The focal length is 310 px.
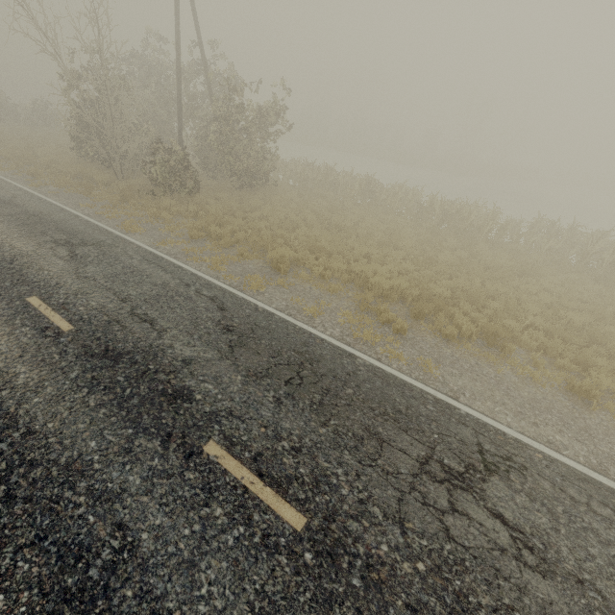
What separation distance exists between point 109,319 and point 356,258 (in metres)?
8.50

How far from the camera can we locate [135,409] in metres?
4.92

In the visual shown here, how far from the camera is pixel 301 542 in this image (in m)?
3.69

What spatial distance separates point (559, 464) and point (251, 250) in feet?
33.5

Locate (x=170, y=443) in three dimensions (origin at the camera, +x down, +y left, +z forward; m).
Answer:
(2.00, 2.01, 4.52)

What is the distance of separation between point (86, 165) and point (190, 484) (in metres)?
21.6

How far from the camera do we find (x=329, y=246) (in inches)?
477

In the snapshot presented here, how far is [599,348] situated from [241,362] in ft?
31.5

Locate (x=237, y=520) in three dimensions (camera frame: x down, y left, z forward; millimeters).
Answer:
(2632, 862, 3803)

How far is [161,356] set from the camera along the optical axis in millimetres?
5992

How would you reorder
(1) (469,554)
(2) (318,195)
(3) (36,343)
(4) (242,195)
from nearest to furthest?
1. (1) (469,554)
2. (3) (36,343)
3. (4) (242,195)
4. (2) (318,195)

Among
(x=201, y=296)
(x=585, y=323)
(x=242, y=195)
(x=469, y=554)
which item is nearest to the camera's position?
(x=469, y=554)

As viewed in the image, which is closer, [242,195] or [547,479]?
[547,479]

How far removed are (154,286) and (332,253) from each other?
21.7ft

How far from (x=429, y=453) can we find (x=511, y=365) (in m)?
4.15

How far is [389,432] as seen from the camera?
520 centimetres

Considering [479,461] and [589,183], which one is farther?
[589,183]

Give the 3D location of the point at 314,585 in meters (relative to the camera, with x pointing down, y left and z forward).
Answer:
(3.05, -0.08, 3.37)

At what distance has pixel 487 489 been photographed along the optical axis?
4582mm

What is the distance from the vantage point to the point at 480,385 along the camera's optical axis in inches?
269

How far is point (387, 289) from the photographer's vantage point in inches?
387

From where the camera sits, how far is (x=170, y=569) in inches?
132
